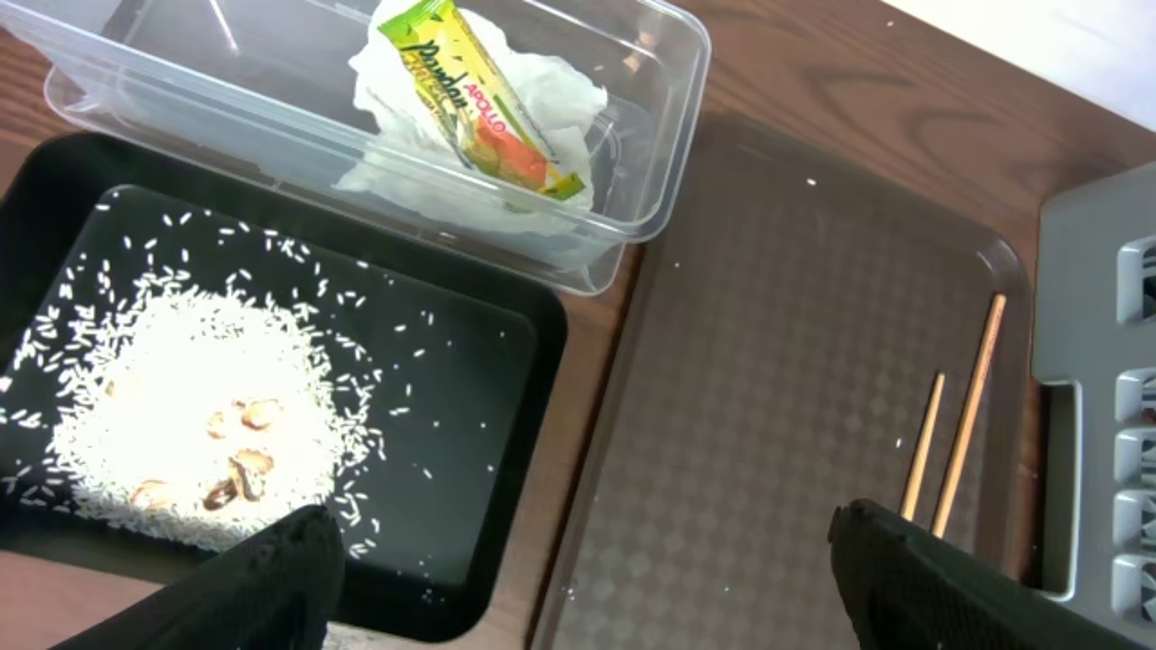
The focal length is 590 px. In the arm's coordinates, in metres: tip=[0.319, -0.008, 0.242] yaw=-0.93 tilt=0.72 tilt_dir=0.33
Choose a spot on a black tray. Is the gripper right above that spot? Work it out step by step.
Black tray: at (416, 596)
Spot straight below the gripper: (461, 478)
Error right in the picture: about -0.020 m
Error up in the picture: about -0.061 m
Picture right, in the arm's axes = (cos(yaw), sin(yaw)) = (cos(-0.93), sin(-0.93)) = (0.598, -0.802)
Picture up, in the arm's axes = (-sin(yaw), cos(yaw)) = (0.802, 0.598)
Move = error right * picture right + error up * picture up = -0.020 * (0.598, -0.802) + (-0.061) * (0.802, 0.598) = (-0.061, -0.020) m
Goal = tip + move = (0.319, -0.008) + (-0.061, -0.020) = (0.258, -0.028) m
Length of the move = sqrt((-0.061)^2 + (-0.020)^2) = 0.064 m
Lined up (within 0.02 m)? 0.064 >= 0.02, so no
